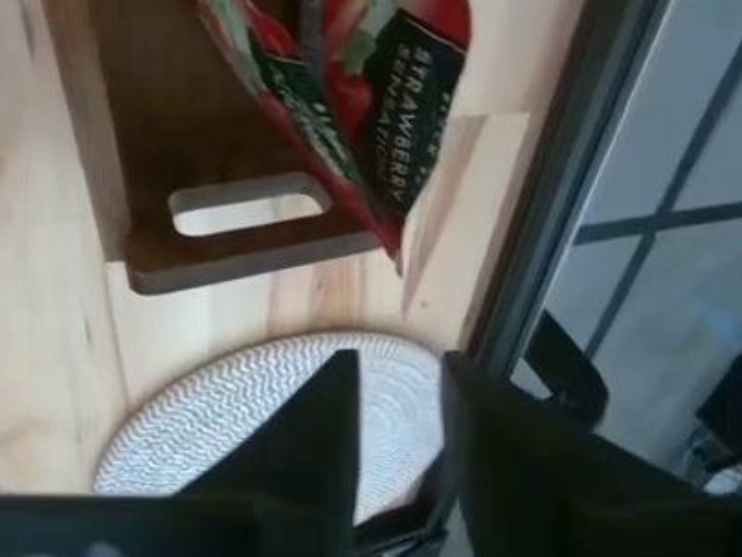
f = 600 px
**If the robot picked up the wooden tray at pixel (177,133), which horizontal direction would it need to carry it to reach the red strawberry sachet at pixel (351,87)?**
Right

**Does a 0.82 inches forward stroke of the gripper leave the fingertips short of the red strawberry sachet at pixel (351,87)?**
Yes

